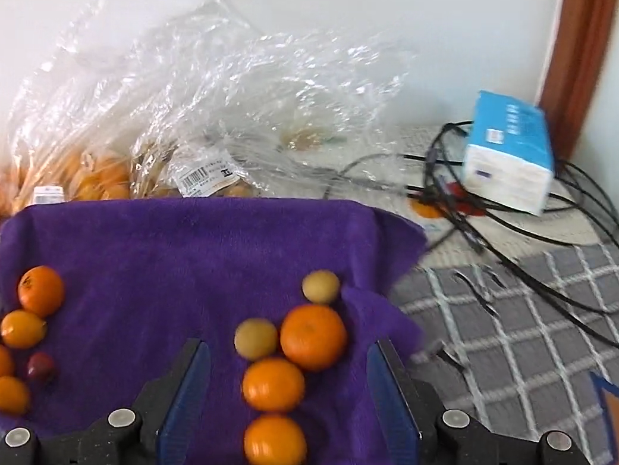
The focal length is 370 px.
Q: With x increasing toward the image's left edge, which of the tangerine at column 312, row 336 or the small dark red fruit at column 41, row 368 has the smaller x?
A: the tangerine
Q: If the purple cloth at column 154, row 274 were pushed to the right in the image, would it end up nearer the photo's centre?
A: yes
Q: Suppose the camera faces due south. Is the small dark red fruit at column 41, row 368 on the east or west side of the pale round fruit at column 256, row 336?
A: east
